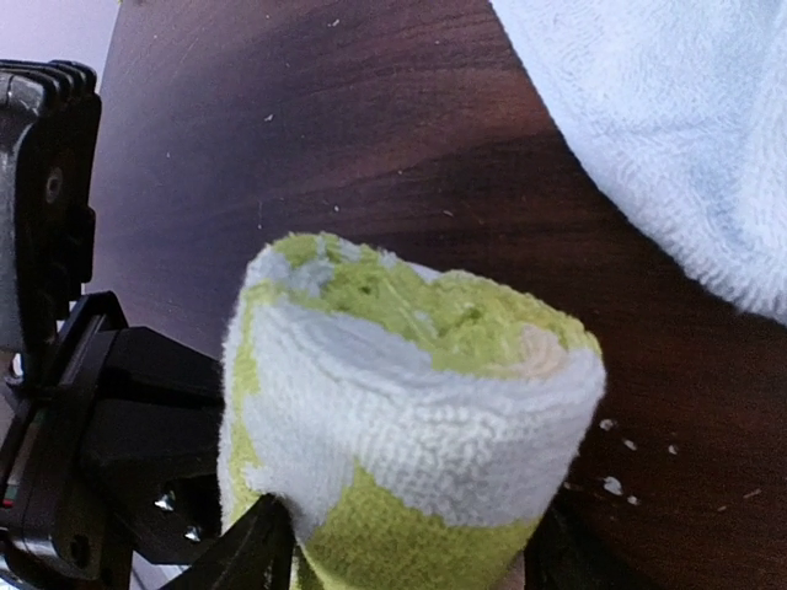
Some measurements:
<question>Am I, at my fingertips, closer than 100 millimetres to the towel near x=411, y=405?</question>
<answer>Yes</answer>
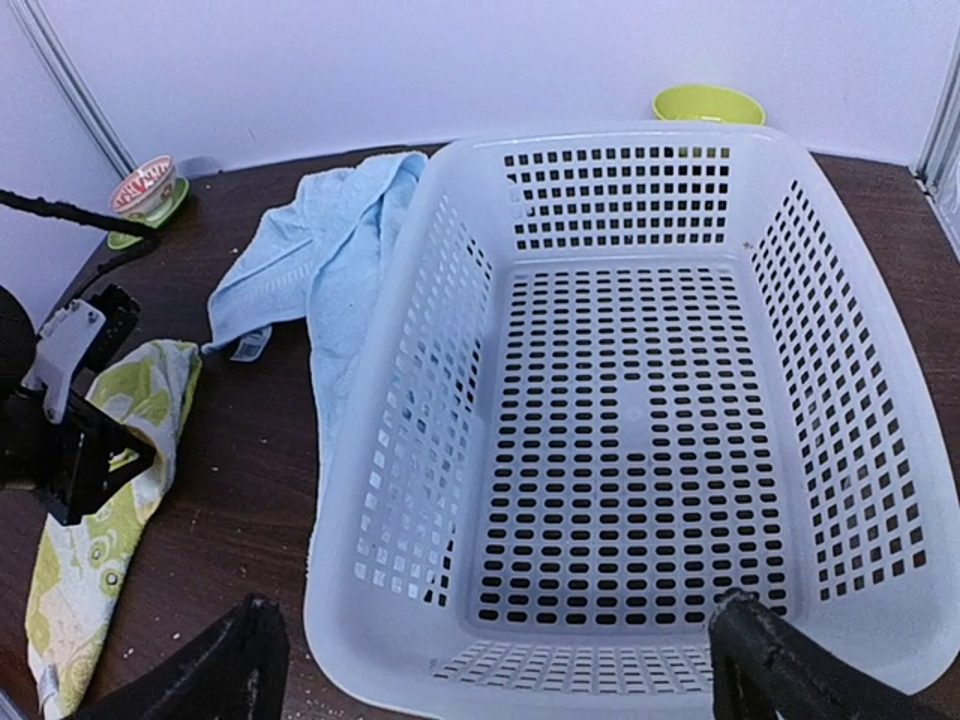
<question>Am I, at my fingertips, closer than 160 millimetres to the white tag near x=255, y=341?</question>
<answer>No</answer>
